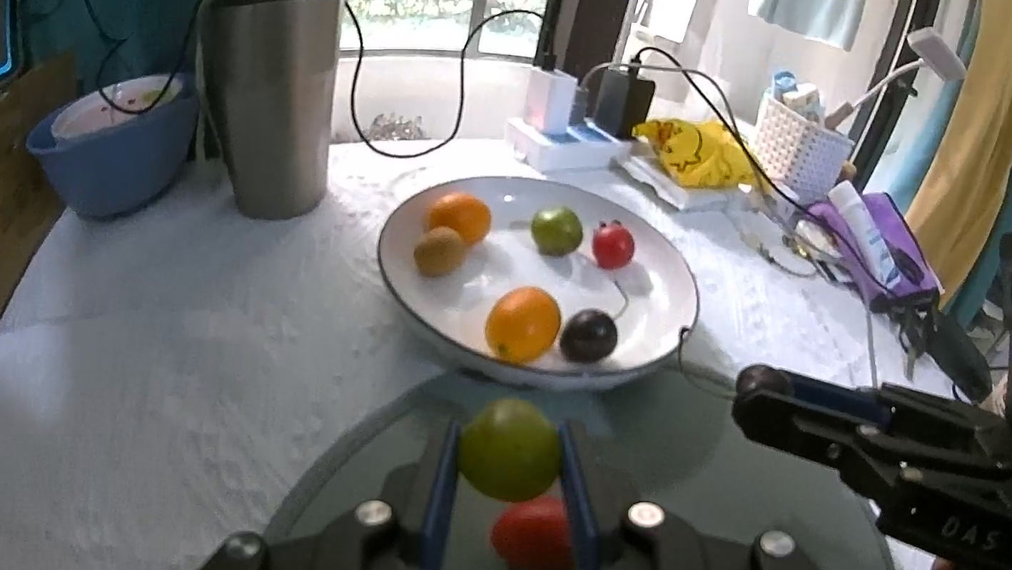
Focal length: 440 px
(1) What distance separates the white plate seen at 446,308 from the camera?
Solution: Maybe 22.3 cm.
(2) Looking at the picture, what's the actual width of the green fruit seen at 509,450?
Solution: 2.7 cm, roughly.
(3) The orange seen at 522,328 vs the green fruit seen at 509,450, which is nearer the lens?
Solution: The green fruit is in front.
